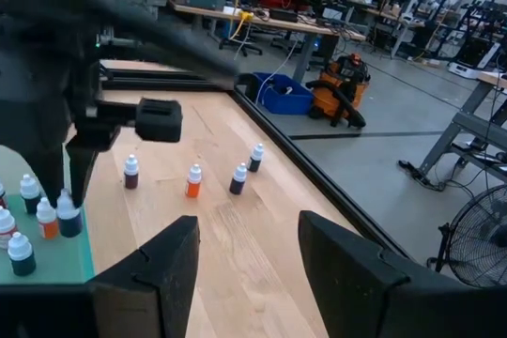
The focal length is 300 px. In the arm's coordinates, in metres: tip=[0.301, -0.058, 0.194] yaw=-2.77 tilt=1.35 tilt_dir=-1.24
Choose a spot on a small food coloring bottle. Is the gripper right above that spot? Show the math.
Small food coloring bottle: at (3, 220)
Where the gripper would land: below the image
Error right in the image ~ -0.192 m
Error up in the image ~ 0.127 m
Image right, in the arm's axes = (cos(yaw), sin(yaw)) = (cos(-2.77), sin(-2.77)) = (-0.932, -0.363)
Image up, in the arm's axes = (-sin(yaw), cos(yaw)) = (0.363, -0.932)
Move = error right * image right + error up * image up = -0.192 * (-0.932, -0.363) + 0.127 * (0.363, -0.932) = (0.225, -0.049) m
Target = tip + move = (0.301, -0.058) + (0.225, -0.049) = (0.526, -0.107) m
Distance to move = sqrt(0.225**2 + (-0.049)**2) = 0.230 m
Lined up (within 0.02 m)? 0.230 >= 0.02, so no
